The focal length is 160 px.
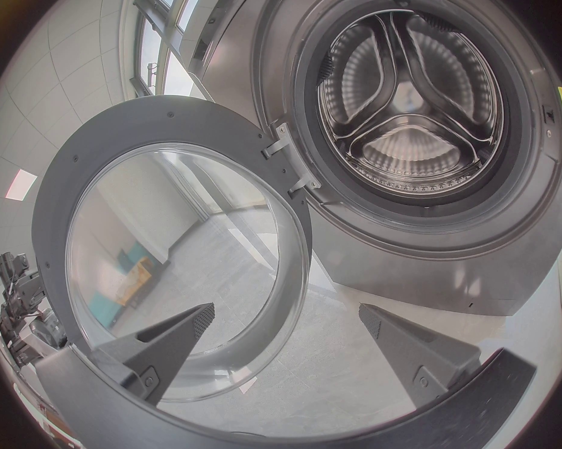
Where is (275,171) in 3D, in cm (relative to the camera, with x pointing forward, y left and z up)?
(24.5, 0.9, 8.5)

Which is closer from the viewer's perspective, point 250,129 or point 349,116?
point 250,129

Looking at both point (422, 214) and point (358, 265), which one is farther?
point (358, 265)

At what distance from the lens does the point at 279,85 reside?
0.183m

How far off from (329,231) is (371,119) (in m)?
0.351

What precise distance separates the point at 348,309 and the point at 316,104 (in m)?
0.551

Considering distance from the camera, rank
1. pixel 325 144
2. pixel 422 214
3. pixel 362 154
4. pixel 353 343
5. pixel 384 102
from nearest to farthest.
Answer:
pixel 422 214
pixel 325 144
pixel 384 102
pixel 353 343
pixel 362 154

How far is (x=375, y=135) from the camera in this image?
38.5 centimetres

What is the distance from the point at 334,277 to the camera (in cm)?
51.1

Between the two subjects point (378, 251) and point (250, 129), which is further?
point (378, 251)

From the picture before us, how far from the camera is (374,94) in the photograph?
11.96 inches

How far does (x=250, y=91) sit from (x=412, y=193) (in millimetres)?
333

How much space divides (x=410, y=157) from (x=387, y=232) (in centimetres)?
25.7

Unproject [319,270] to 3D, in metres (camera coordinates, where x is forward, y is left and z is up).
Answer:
(0.648, -0.164, -0.199)

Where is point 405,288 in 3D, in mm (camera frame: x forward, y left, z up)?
(305, -306, -156)

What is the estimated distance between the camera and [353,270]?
401mm

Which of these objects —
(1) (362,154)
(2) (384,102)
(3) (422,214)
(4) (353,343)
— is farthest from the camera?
(1) (362,154)

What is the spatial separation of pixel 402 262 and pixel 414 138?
33.2cm

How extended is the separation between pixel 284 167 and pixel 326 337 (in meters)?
0.494

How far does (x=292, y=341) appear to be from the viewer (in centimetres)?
45.6

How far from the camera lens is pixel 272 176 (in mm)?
240

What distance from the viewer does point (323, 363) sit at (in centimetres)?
35.0

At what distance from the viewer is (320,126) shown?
24.9cm
